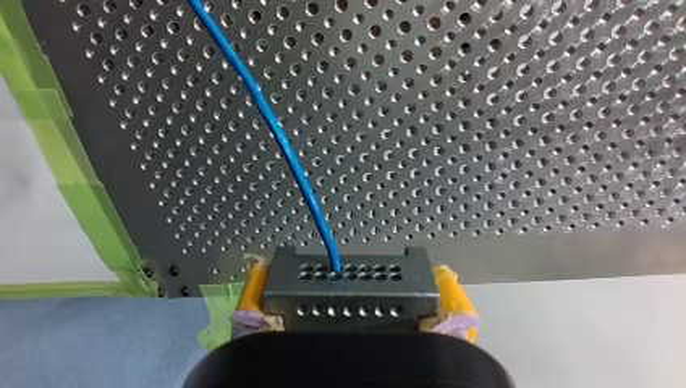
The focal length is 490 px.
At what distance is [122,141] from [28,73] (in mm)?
80

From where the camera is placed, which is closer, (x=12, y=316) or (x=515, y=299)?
(x=515, y=299)

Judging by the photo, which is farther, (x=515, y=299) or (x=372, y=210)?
(x=515, y=299)

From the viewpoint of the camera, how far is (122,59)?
354 millimetres

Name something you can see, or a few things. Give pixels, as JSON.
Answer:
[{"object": "connector", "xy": [348, 280]}]

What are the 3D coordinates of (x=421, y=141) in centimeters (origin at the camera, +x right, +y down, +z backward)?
(5.9, -5.1, -37.5)

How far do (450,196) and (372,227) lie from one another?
2.90 inches

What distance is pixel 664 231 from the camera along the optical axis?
40.8 centimetres

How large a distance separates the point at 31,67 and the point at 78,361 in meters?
0.422

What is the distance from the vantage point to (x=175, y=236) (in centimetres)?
46.1

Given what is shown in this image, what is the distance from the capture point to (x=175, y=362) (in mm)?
647

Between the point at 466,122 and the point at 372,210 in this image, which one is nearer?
the point at 466,122

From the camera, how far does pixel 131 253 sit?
47.7cm

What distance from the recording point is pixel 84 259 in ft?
1.607

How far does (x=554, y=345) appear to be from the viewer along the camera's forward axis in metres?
0.610

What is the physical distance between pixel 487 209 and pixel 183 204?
26.5cm

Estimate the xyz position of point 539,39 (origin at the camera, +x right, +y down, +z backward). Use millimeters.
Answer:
(128, -110, -321)

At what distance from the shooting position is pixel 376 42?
0.331 metres
